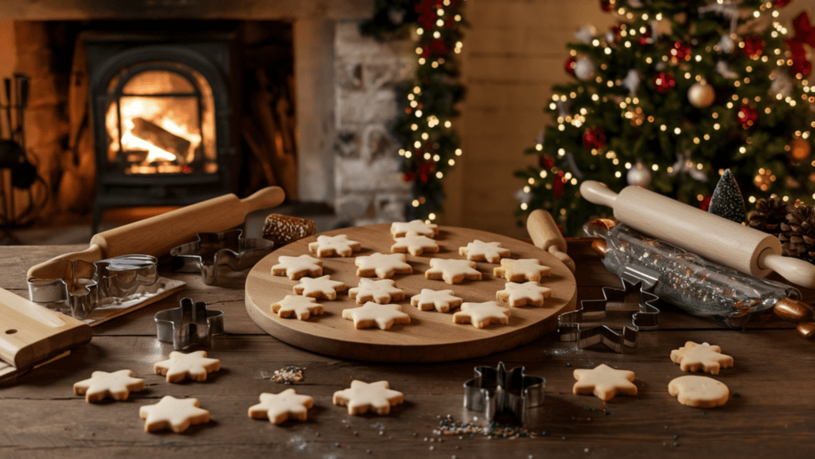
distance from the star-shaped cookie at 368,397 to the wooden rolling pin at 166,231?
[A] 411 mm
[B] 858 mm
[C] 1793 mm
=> [A] 411 mm
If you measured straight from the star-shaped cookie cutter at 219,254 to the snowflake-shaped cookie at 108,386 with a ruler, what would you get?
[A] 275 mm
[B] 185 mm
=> [A] 275 mm
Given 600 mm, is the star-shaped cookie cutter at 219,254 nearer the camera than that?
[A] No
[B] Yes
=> [A] No
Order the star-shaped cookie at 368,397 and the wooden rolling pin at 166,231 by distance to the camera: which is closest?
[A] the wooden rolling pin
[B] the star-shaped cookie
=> [B] the star-shaped cookie
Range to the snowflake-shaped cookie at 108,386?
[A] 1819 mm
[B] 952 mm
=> [B] 952 mm
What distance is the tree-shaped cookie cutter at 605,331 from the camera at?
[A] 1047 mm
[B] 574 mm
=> [A] 1047 mm
